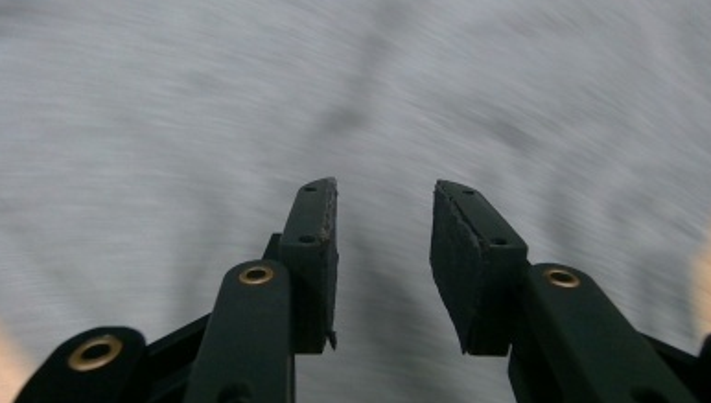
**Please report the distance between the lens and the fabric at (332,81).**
7.2in

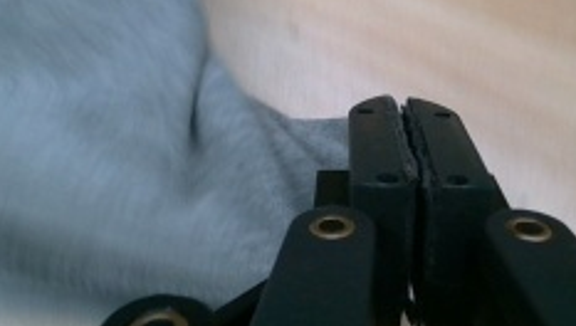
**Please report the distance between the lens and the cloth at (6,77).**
4.7in

